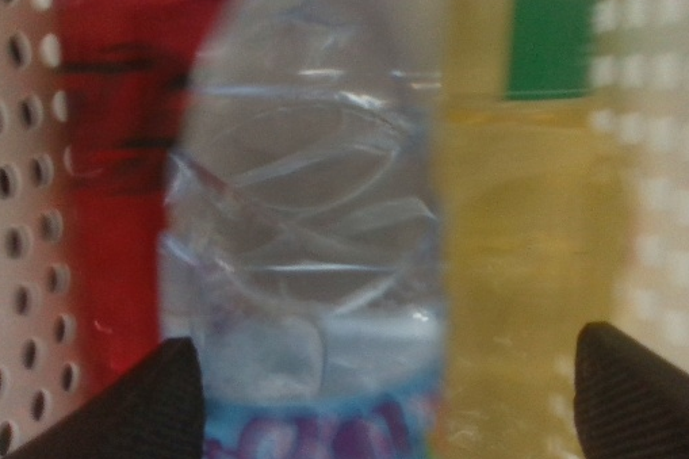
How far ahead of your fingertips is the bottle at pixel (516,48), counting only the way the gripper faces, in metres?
0.122 m
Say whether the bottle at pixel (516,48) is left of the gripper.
no
